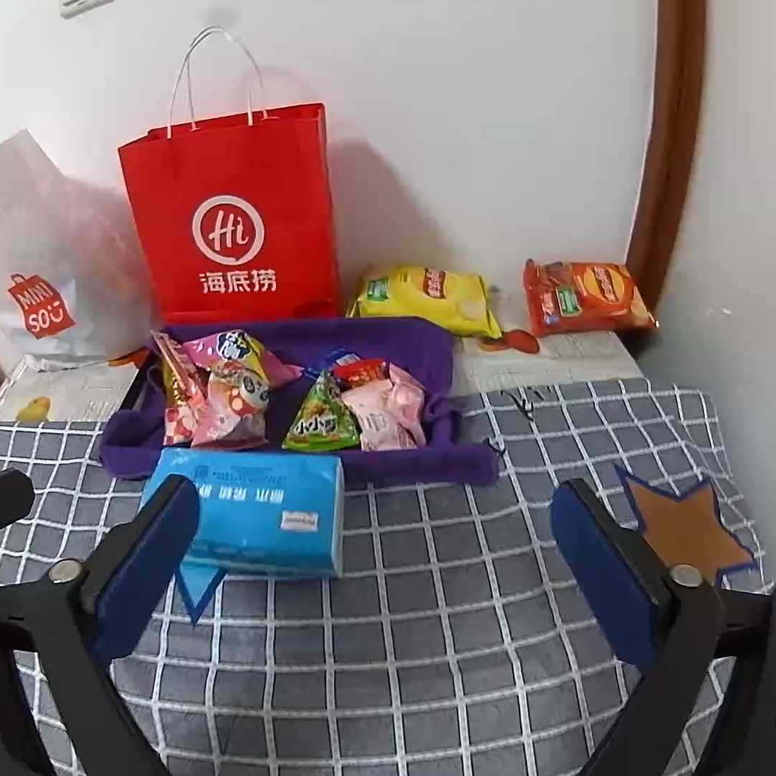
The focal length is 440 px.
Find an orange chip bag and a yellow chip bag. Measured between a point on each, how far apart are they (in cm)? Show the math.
Orange chip bag: pixel (567, 294), depth ≈ 54.6 cm
Yellow chip bag: pixel (452, 301), depth ≈ 54.1 cm
Offset across the image ≈ 16.1 cm
Depth offset = 54.6 - 54.1 = 0.5 cm
Straight-line distance = √(offset across the image² + depth offset²) = √(16.1² + 0.5²) = 16.1 cm
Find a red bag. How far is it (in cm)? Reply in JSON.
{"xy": [230, 198], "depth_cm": 42.4}
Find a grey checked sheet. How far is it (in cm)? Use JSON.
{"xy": [456, 665], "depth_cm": 24.7}
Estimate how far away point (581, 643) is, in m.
0.244
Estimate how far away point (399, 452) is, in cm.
36.1
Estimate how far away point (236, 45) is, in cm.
41.8
